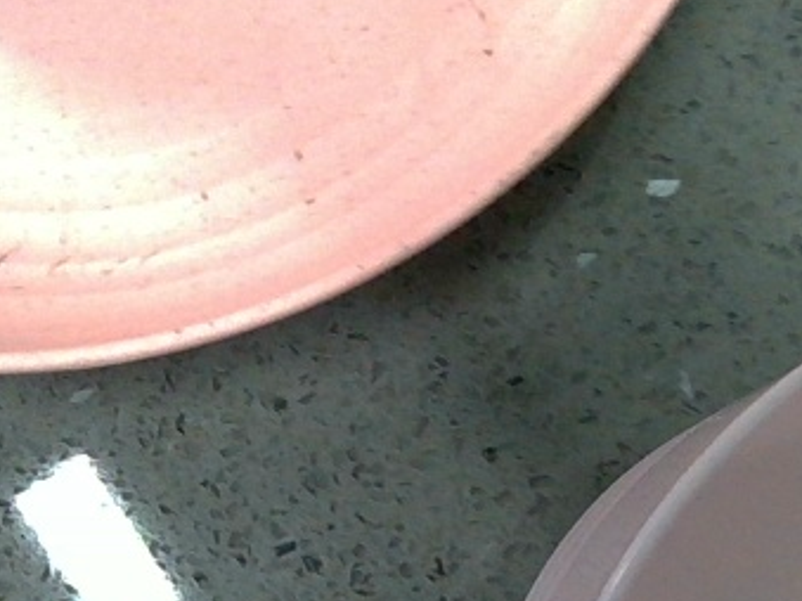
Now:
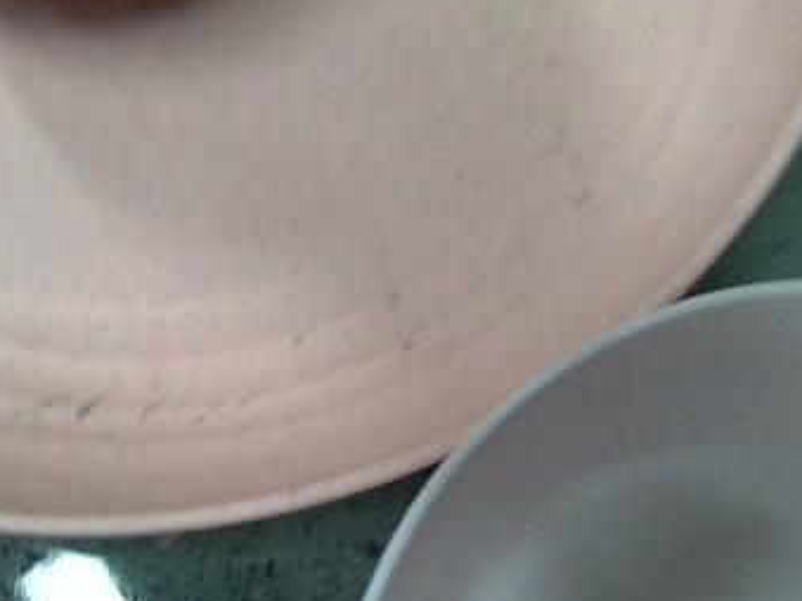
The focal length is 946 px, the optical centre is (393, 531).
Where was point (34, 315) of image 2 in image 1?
out of view
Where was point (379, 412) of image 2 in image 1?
[278, 263]
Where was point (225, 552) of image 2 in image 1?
[137, 406]
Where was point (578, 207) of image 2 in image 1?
[483, 60]
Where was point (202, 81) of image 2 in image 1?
out of view
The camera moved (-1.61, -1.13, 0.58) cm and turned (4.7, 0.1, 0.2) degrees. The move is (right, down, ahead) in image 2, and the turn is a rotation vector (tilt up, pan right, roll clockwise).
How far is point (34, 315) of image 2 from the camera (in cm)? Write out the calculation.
Match in image 1: out of view, so can't triangulate
Depth by eye: about 15.4 cm
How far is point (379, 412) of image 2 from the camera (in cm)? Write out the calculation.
Match in image 1: (278, 263)
Lens distortion: small
With the camera's turn undone = (278, 263) rotated by (-4.7, -0.1, -0.2) degrees = (278, 345)
Disparity in x = 278 - 379 = -101 px
Pixels from centre = 278 - 393 = -115 px
Depth = (focal length * move right - pixels from centre * move ahead) / disparity = (946 * (-1.61) - (-115) * 0.58) / (-101) = (-1523.06 - (-66.7)) / (-101) = -1456.36 / (-101) = 14.4 cm
